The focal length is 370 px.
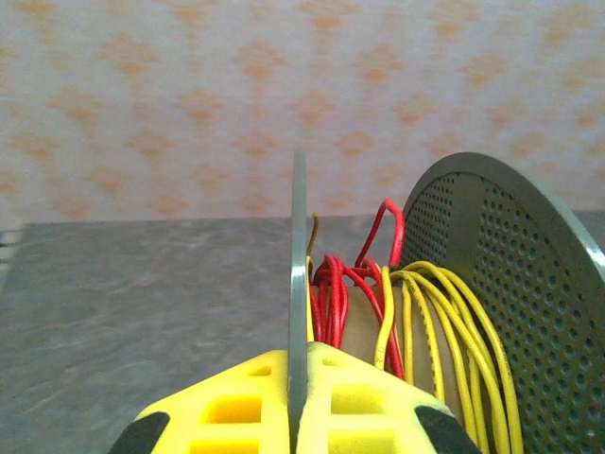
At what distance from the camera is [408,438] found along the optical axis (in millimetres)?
55

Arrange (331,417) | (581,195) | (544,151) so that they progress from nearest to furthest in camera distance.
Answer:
(331,417)
(544,151)
(581,195)

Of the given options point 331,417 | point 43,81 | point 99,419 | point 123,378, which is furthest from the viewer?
point 123,378

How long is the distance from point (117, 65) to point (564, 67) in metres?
0.56

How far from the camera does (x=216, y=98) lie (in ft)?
1.50

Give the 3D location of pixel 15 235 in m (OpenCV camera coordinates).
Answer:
(-0.447, 0.011, 0.583)

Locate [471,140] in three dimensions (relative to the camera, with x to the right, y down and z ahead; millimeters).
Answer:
(266, -134, 569)

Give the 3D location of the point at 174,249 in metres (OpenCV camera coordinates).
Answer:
(-0.197, 0.034, 0.593)

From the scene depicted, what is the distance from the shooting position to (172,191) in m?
0.58

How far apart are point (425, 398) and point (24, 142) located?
57.0 cm

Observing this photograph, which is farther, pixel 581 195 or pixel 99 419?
pixel 581 195

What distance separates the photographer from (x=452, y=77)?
1.553 feet

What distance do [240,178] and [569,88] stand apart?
48.3cm

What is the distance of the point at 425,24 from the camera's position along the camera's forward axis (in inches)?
16.29

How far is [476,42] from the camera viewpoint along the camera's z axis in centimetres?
43.8

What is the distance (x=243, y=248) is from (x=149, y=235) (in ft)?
0.50

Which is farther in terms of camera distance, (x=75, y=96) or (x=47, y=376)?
(x=47, y=376)

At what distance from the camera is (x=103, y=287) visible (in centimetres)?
54.3

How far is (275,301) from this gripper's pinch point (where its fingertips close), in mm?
473

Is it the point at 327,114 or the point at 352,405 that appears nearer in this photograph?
the point at 352,405

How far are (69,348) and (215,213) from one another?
11.16 inches

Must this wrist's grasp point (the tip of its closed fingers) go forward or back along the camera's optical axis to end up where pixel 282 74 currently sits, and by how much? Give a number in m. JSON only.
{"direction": "forward", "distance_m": 0.349}

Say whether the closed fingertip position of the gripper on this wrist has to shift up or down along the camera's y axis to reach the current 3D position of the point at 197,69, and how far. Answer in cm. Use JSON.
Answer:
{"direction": "up", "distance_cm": 21.7}

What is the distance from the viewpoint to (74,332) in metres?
0.50

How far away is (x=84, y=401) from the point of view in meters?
0.45

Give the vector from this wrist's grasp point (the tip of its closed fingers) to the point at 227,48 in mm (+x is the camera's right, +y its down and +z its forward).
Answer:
(-79, -233, 316)

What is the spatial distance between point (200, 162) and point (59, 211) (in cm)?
24.9
